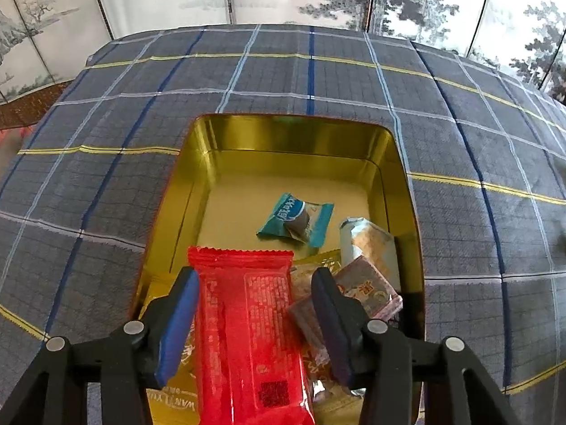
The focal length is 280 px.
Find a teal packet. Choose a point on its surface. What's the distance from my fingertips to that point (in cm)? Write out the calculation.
Where the fingertips would meet: at (255, 275), depth ≈ 13.1 cm
Teal packet: at (295, 219), depth ≈ 20.2 cm
Ahead = object depth - fingertip depth = 20.2 - 13.1 = 7.1 cm
Right of the fingertips ≈ 3.0 cm
Down from the fingertips ≈ -2.3 cm
Distance = √(ahead² + right² + down²) = √(7.1² + 3.0² + (-2.3)²) = 8.0 cm
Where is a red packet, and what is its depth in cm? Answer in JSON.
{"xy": [253, 397], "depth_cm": 10.5}
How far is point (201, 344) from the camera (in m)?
0.12
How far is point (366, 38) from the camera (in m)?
0.42
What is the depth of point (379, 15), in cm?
72.8
